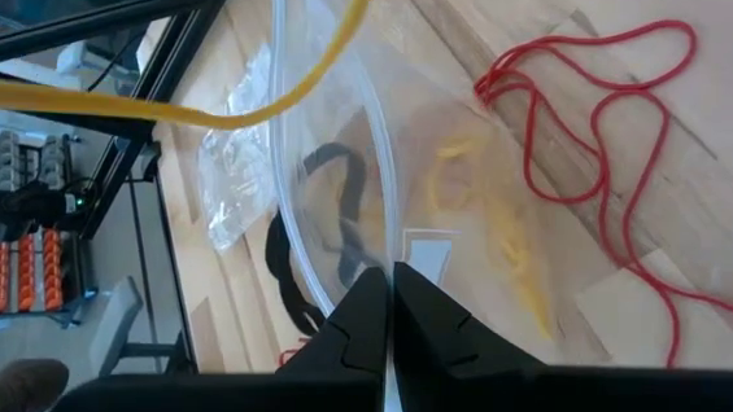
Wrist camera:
Work out which of the spot at (279, 390) and the spot at (555, 214) is closer to the camera. The nearer one is the spot at (279, 390).
Work out which of the spot at (571, 298) and the spot at (238, 325) is closer to the camera. The nearer one is the spot at (571, 298).
Work out which of the spot at (156, 62) and the spot at (659, 293) is closer to the camera. The nearer one is the spot at (659, 293).
